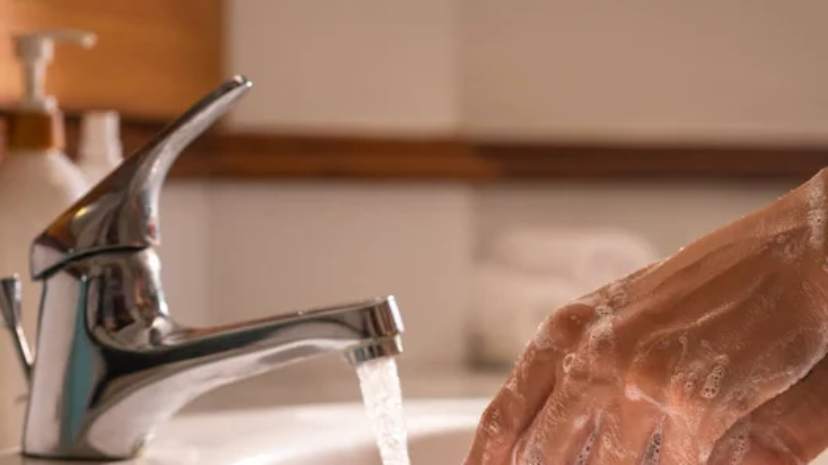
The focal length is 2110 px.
| the faucet lever handle at (129, 192) measured length | 112 mm |
| 3D dist the soap dispenser bottle at (14, 228) to the faucet spout at (134, 324) | 107 mm |
| length (the faucet spout at (134, 324)) | 145 mm |
| camera-to-faucet spout at (134, 324) distance | 810 mm |
